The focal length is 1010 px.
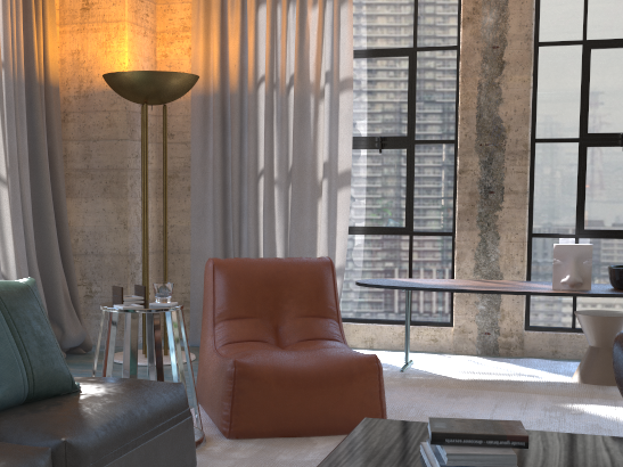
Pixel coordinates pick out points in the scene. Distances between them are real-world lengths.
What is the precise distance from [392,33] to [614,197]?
1841 millimetres

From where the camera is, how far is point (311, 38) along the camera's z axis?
274 inches

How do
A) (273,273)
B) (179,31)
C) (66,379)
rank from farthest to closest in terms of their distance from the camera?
(179,31) > (273,273) > (66,379)

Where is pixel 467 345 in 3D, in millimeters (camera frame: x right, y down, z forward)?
(1057, 766, 6925)

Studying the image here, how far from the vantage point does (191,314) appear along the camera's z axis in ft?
23.5

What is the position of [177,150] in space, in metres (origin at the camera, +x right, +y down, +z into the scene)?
(-0.99, -0.61, 7.43)

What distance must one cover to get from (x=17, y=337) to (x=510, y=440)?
1.60 metres

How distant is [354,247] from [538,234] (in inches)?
49.1

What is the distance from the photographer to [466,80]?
270 inches

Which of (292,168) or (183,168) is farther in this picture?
(183,168)

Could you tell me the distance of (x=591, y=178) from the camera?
6.77 metres

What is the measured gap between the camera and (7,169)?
5.98 meters

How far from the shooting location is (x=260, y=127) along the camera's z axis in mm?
7093

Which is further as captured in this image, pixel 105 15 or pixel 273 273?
pixel 105 15

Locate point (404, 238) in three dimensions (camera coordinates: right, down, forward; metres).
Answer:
(0.64, 0.04, 7.10)

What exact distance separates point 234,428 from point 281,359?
1.25ft

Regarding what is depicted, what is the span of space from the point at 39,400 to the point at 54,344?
214 mm

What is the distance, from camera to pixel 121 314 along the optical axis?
23.1 ft

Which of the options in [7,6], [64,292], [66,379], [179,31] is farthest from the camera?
[179,31]

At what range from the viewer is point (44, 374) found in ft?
10.8

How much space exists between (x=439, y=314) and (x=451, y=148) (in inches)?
44.9

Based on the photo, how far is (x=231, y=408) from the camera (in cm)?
438
